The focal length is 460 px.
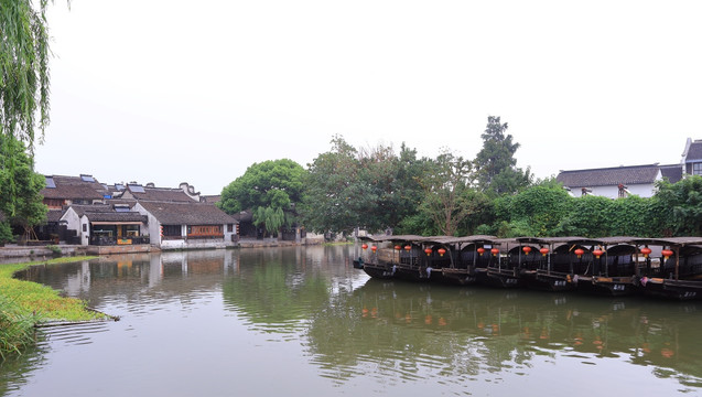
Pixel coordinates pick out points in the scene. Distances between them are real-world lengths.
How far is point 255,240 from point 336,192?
76.1 feet

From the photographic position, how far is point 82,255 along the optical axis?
36906 mm

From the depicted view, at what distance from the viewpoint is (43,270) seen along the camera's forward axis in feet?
84.6

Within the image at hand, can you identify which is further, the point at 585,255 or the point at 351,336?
the point at 585,255

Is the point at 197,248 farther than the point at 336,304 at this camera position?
Yes

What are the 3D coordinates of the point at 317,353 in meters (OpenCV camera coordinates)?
(-0.74, 3.47, 10.29)

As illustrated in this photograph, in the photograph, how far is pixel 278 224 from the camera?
4953 cm

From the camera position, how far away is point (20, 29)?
28.1ft

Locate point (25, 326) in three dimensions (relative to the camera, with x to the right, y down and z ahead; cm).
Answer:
(-724, 286, 1024)

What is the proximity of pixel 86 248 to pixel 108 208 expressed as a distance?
6405mm

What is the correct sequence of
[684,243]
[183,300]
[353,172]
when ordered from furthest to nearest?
[353,172], [183,300], [684,243]

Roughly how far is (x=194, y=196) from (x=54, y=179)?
48.4 ft

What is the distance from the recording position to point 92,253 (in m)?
37.8

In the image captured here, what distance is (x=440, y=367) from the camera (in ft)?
30.0

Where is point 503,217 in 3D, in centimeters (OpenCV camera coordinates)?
(895, 113, 2705)

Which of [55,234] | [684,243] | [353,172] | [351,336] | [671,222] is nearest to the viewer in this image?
[351,336]

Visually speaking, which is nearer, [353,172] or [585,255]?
[585,255]

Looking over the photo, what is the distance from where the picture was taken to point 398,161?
30.0 meters

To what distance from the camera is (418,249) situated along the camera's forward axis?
22188 millimetres

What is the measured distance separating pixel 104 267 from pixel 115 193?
30.2m

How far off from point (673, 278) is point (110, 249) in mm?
38912

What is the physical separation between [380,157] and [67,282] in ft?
72.8

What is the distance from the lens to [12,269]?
24609 mm
